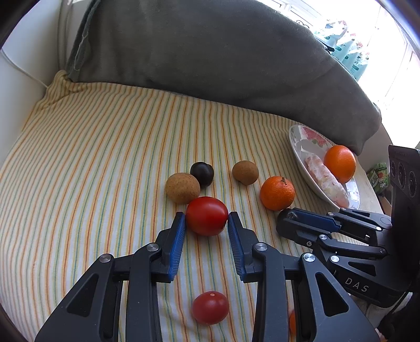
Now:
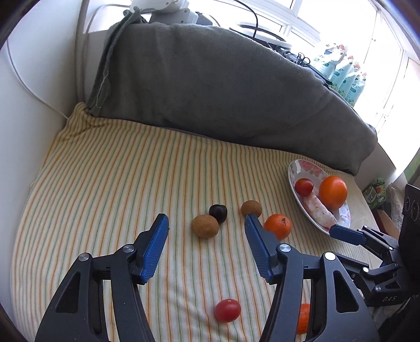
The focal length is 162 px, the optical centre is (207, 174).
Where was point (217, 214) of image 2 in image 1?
[201, 175]
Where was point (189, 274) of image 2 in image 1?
hidden
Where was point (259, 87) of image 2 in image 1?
[253, 41]
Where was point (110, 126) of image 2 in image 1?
[89, 90]
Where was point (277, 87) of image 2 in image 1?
[274, 42]
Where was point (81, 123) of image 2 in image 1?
[60, 90]
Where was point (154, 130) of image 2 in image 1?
[135, 90]
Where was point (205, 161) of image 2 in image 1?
[190, 118]
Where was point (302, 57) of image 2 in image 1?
[301, 24]
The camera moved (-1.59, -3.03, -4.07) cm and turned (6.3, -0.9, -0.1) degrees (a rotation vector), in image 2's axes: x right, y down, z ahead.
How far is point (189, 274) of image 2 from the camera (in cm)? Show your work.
Same point in image 1: hidden, so can't triangulate
Depth ≈ 13.9 cm
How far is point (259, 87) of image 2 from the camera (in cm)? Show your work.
Same point in image 1: (253, 41)
Lens distortion: too large to triangulate
Depth ≈ 22.1 cm
